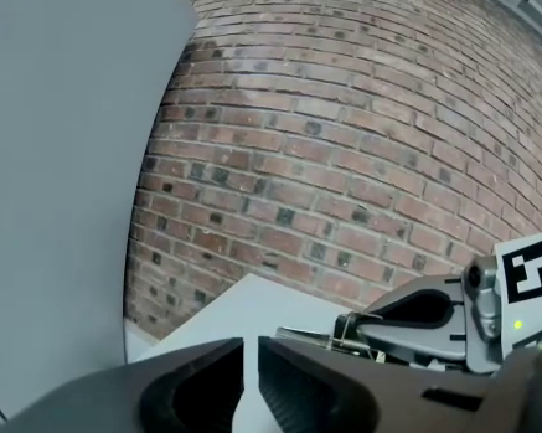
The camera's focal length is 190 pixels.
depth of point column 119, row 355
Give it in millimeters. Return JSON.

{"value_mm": 462}

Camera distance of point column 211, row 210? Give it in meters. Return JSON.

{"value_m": 0.504}

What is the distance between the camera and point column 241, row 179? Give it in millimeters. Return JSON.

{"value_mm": 493}

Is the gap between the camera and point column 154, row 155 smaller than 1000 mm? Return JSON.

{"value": true}

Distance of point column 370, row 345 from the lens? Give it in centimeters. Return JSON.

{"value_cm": 14.0}

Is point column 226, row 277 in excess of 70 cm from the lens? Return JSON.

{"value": false}

